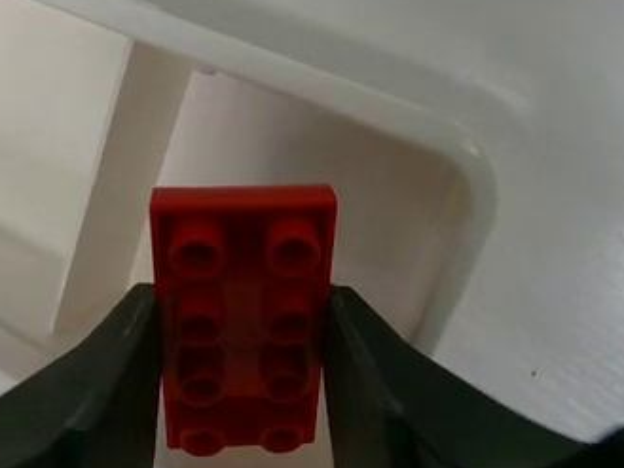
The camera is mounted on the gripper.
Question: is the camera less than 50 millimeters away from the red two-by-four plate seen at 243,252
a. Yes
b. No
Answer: b

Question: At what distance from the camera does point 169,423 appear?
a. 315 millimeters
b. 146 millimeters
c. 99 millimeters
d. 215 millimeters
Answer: b

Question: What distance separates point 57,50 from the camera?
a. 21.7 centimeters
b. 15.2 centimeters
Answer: a

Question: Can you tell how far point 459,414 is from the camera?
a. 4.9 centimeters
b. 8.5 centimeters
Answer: b

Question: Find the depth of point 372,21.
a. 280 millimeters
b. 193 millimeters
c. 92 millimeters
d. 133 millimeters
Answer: b

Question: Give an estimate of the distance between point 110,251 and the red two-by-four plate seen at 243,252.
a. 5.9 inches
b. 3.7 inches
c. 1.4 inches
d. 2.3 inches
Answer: b

